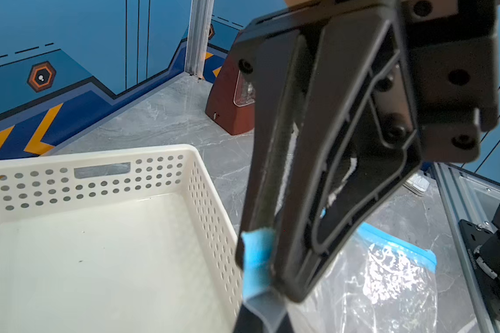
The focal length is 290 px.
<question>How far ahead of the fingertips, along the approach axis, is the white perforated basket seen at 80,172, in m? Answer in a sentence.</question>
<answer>In the gripper's forward direction, the gap from the tips to the white perforated basket seen at 80,172 measures 0.276 m.</answer>
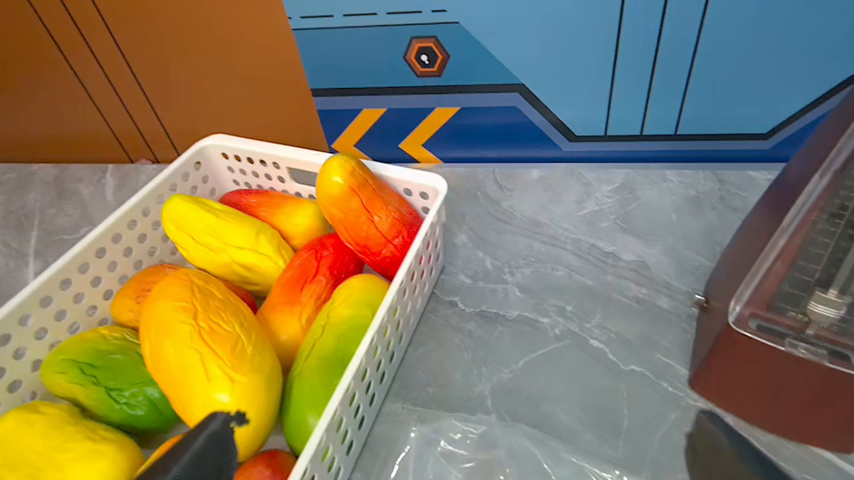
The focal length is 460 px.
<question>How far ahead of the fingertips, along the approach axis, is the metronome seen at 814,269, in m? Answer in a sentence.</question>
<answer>In the gripper's forward direction, the gap from the tips to the metronome seen at 814,269 measures 0.133 m.</answer>
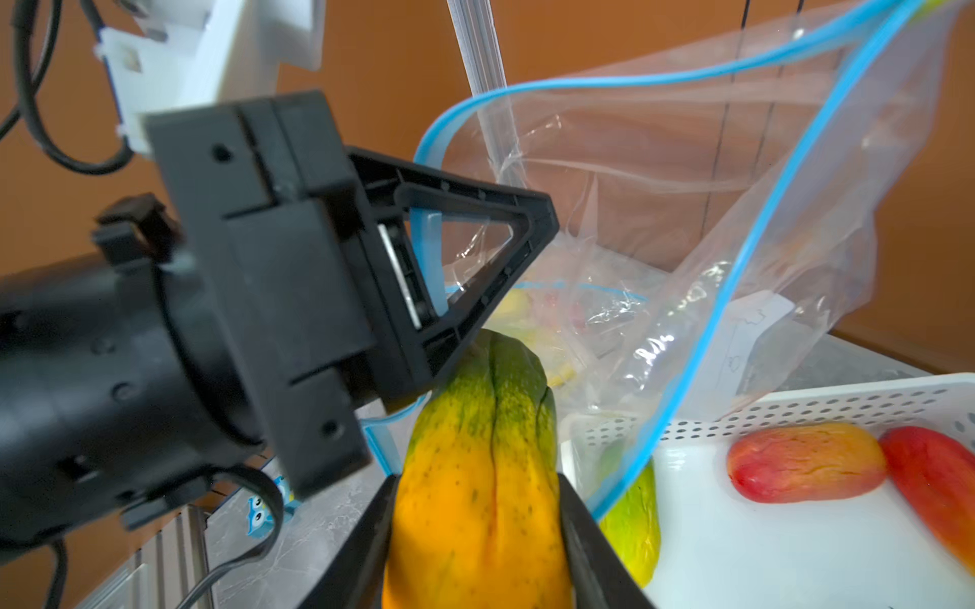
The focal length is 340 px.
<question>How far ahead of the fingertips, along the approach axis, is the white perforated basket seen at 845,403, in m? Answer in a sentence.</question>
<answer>In the gripper's forward direction, the gap from the tips to the white perforated basket seen at 845,403 measures 0.172 m.</answer>
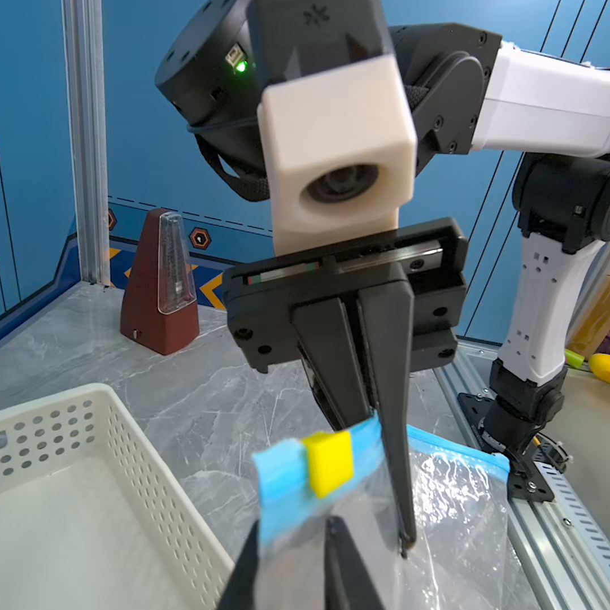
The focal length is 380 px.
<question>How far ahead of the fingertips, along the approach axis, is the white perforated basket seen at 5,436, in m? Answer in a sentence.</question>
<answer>In the gripper's forward direction, the gap from the tips to the white perforated basket seen at 5,436 measures 0.211 m.</answer>
